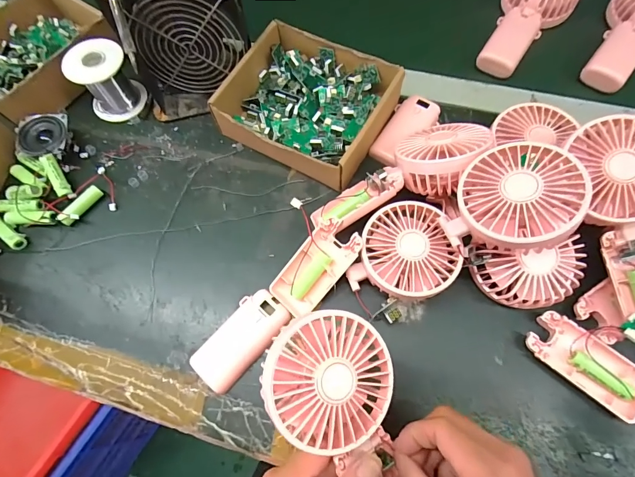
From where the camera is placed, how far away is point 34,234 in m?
0.39

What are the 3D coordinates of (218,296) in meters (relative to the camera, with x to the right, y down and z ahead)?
(-0.097, 0.057, 0.353)

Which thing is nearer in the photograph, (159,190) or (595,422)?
(595,422)

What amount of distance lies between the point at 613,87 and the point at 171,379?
56.2cm

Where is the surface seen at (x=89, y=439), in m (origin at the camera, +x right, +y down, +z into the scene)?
(-0.427, 0.376, 0.677)

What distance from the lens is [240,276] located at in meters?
0.36

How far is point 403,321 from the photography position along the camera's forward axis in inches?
13.26

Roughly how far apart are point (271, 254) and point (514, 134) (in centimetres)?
27.1

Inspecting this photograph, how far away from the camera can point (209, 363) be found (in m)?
0.32

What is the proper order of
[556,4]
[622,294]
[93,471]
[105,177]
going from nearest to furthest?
[622,294] < [105,177] < [556,4] < [93,471]

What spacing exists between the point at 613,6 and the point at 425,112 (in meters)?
0.30

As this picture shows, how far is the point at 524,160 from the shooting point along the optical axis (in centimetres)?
28.6

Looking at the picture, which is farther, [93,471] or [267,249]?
[93,471]

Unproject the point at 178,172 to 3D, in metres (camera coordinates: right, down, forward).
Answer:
(-0.156, -0.074, 0.405)

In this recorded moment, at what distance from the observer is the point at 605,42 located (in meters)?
0.43

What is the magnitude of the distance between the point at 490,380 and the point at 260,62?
40.5cm

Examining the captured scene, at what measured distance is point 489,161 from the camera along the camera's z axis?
0.976 ft

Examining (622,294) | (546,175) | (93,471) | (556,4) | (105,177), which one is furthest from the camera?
(93,471)

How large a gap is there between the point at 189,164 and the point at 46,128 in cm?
16.7

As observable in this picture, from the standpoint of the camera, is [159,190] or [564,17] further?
[564,17]

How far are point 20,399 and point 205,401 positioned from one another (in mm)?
612

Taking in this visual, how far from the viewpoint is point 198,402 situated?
318 mm

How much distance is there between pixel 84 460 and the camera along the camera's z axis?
682 mm
